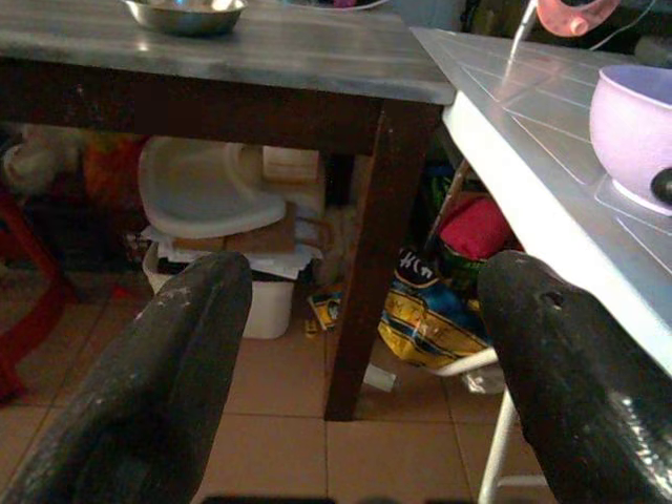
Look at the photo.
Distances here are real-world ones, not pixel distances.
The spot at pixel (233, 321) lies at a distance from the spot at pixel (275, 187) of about 0.90 meters.
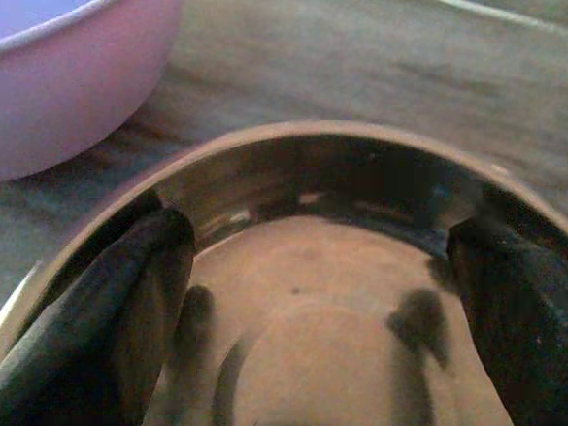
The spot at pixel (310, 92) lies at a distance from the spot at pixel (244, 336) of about 0.09 meters.
